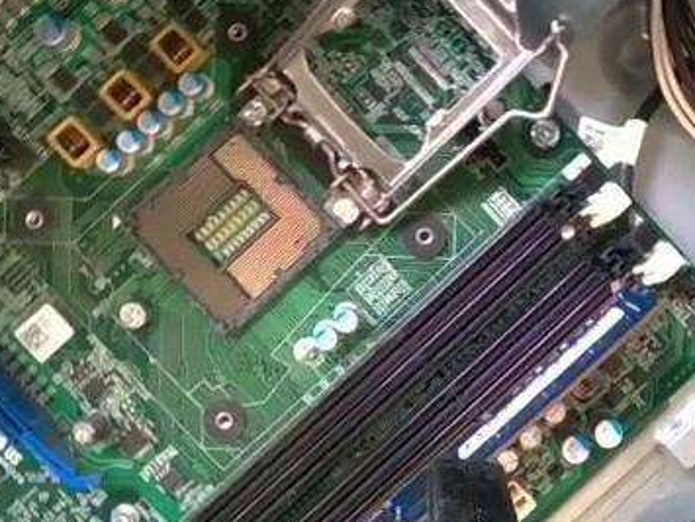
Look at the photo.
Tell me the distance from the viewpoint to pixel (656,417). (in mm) ~222 millimeters
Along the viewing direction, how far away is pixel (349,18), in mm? ~197 millimeters
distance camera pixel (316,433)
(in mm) ~212 millimeters
